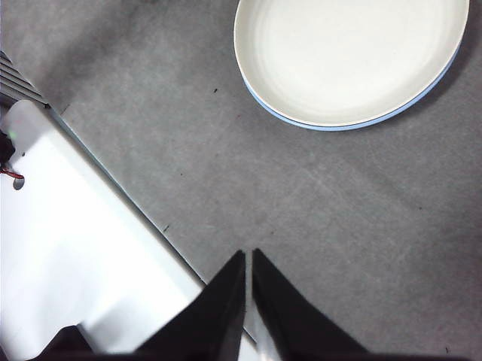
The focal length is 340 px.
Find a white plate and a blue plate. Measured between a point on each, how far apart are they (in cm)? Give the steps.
White plate: pixel (350, 56), depth ≈ 32.1 cm
Blue plate: pixel (354, 125), depth ≈ 29.4 cm
Gap in the image plane ≈ 6.9 cm
Depth gap = 32.1 - 29.4 = 2.7 cm
Straight-line distance = √(gap in the image plane² + depth gap²) = √(6.9² + 2.7²) = 7.4 cm
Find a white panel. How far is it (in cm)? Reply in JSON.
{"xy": [83, 249], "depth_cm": 37.8}
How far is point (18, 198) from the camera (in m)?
0.427
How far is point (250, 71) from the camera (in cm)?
33.5
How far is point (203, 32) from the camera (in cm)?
39.3
